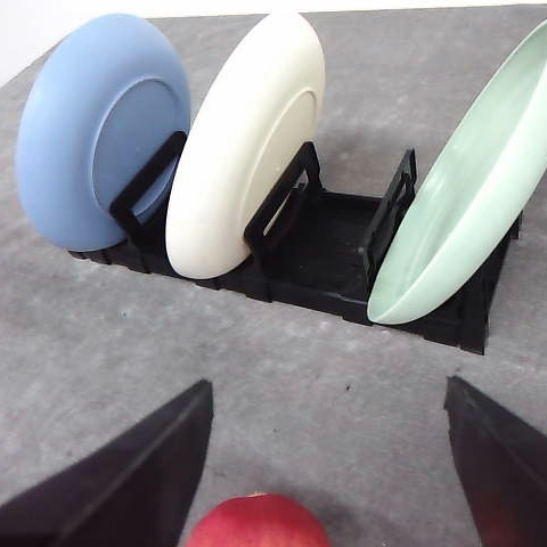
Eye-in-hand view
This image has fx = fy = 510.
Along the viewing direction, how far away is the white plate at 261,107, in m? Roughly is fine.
0.30
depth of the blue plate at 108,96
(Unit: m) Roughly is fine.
0.36
